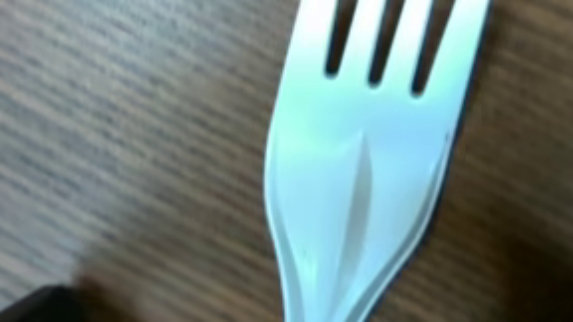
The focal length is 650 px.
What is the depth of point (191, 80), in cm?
10.1
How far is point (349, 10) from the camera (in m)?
0.10
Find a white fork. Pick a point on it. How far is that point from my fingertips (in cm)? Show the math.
Where the fingertips would meet: at (335, 318), depth ≈ 9.5 cm
White fork: at (359, 136), depth ≈ 9.8 cm
Forward = object depth - fingertip depth = 9.8 - 9.5 = 0.3 cm
Right of the fingertips ≈ 0.4 cm
Down from the fingertips ≈ -2.7 cm
Total distance = √(forward² + right² + down²) = √(0.3² + 0.4² + (-2.7)²) = 2.7 cm
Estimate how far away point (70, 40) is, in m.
0.10
